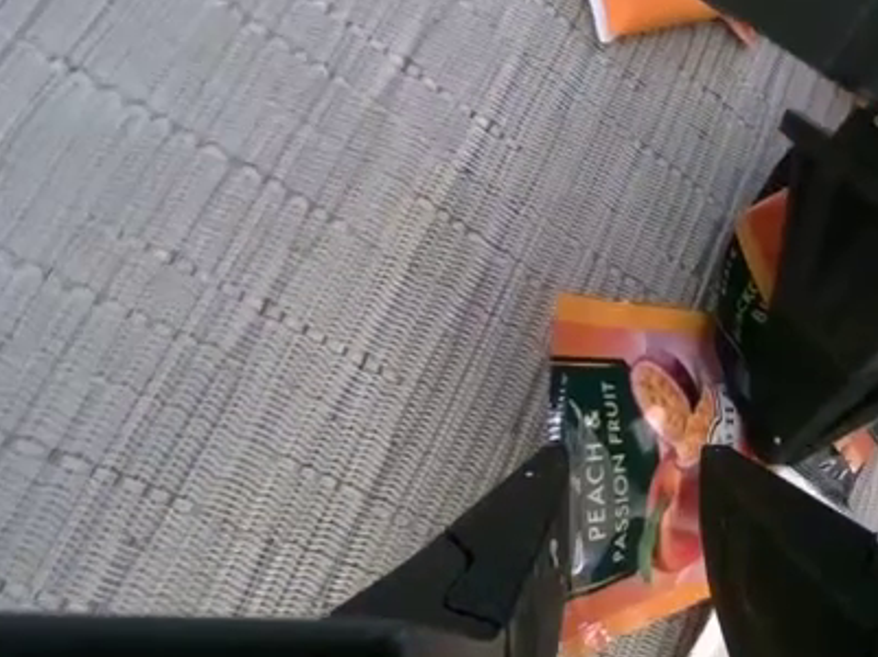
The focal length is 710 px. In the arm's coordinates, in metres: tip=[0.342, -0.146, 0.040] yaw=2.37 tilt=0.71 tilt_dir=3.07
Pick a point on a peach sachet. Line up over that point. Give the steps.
Peach sachet: at (633, 445)
Where the gripper would land: (492, 462)
Gap right in the image ≈ 0.028 m
Gap up in the image ≈ 0.002 m
Image right, in the arm's axes = (cos(yaw), sin(yaw)) = (cos(2.37), sin(2.37)) = (-0.717, 0.697)
Image up, in the arm's axes = (-sin(yaw), cos(yaw)) = (-0.697, -0.717)
Move = gap right · image right + gap up · image up = 0.028 · (-0.717, 0.697) + 0.002 · (-0.697, -0.717) = (-0.021, 0.018) m
New position = tip + move = (0.342, -0.146) + (-0.021, 0.018) = (0.321, -0.128) m
Distance to move = √((-0.021)² + 0.018²) = 0.028 m
Lined up before moving (within 0.02 m)? 0.028 ≥ 0.02, so no
